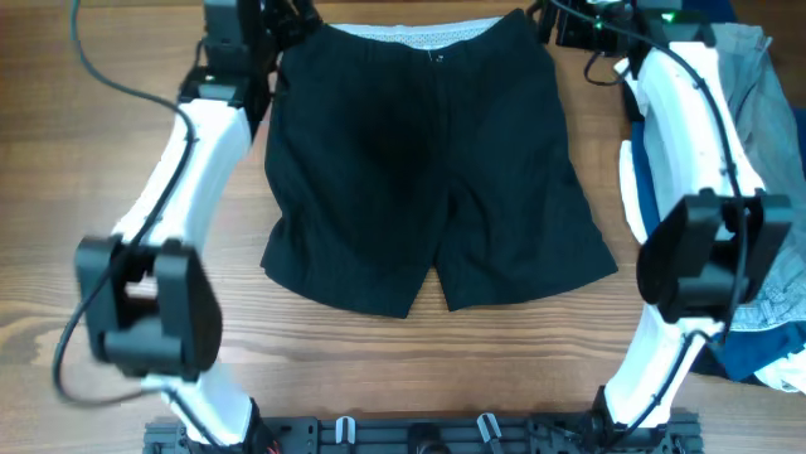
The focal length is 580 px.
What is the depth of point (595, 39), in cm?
71.7
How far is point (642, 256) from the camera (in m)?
0.56
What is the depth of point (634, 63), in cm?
61.2
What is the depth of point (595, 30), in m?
0.71
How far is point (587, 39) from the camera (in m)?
0.73
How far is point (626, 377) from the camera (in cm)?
65.2
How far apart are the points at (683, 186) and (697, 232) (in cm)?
5.4
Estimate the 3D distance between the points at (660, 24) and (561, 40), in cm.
17.5
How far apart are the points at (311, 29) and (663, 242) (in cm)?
49.9
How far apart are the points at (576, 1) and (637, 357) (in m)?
0.44
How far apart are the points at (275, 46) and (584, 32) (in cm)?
38.8
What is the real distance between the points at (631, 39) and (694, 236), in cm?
23.1
